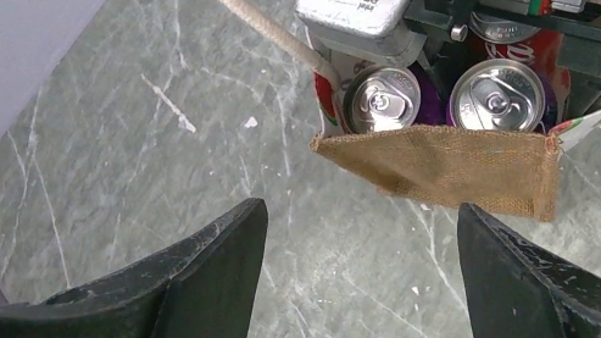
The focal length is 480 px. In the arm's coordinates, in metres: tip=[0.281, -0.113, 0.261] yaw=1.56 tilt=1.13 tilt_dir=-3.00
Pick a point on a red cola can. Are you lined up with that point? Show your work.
Red cola can: at (497, 38)
Where the gripper would land if it went straight down: (465, 245)
Error right in the image: about 0.038 m
Error up in the image: about 0.116 m
Image right, in the arm's axes = (cos(yaw), sin(yaw)) = (cos(1.56), sin(1.56)) = (0.011, 1.000)
Image up, in the arm's axes = (-sin(yaw), cos(yaw)) = (-1.000, 0.011)
Move = error right * image right + error up * image up = 0.038 * (0.011, 1.000) + 0.116 * (-1.000, 0.011) = (-0.116, 0.039) m
Goal = tip + move = (0.281, -0.113) + (-0.116, 0.039) = (0.165, -0.074) m
Length of the move = sqrt((-0.116)^2 + 0.039^2) = 0.122 m
Lined up (within 0.02 m)? 0.122 >= 0.02, so no
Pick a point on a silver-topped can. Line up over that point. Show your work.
Silver-topped can: at (497, 94)
Where the gripper would land if it went straight down: (465, 245)
Error right in the image: about 0.036 m
Error up in the image: about 0.077 m
Image right, in the arm's axes = (cos(yaw), sin(yaw)) = (cos(1.56), sin(1.56)) = (0.011, 1.000)
Image up, in the arm's axes = (-sin(yaw), cos(yaw)) = (-1.000, 0.011)
Move = error right * image right + error up * image up = 0.036 * (0.011, 1.000) + 0.077 * (-1.000, 0.011) = (-0.077, 0.037) m
Goal = tip + move = (0.281, -0.113) + (-0.077, 0.037) = (0.204, -0.076) m
Length of the move = sqrt((-0.077)^2 + 0.037^2) = 0.085 m
Lined up already (within 0.02 m)? 0.085 >= 0.02, so no
